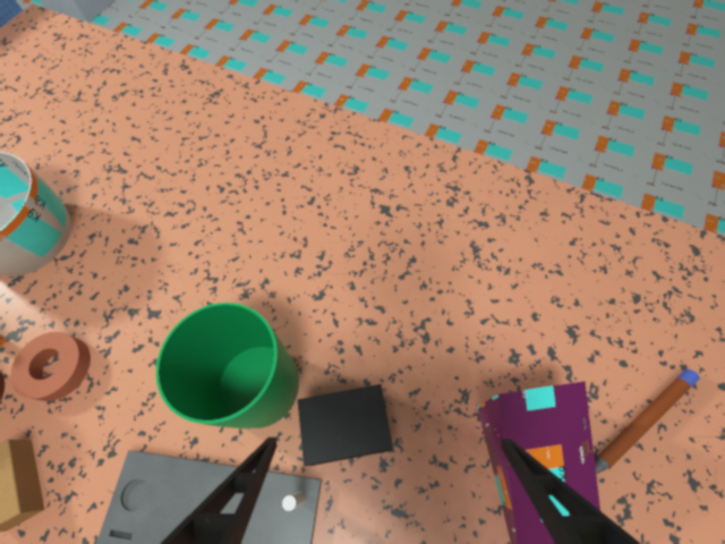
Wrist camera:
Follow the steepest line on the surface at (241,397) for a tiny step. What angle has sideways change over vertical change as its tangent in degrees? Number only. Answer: 90
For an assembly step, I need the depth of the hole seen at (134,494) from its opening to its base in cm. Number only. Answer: 0.4
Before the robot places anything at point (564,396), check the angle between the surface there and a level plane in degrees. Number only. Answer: 28
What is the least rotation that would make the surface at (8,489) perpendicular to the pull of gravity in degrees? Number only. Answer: 1
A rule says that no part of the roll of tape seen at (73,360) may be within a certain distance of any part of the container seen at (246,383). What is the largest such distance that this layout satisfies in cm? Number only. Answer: 14.3
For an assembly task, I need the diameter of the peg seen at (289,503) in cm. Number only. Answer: 1.0
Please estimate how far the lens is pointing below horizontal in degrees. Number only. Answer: 65
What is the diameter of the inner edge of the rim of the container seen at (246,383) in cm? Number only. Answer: 8.7
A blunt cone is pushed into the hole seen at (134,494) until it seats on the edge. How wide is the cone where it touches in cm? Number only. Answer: 2.6
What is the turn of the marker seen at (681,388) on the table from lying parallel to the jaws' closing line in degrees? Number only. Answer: 37
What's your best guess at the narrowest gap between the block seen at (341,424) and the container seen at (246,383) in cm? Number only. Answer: 1.0
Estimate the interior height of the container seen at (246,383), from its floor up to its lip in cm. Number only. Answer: 11.1
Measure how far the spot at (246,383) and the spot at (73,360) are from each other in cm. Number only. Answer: 17.9
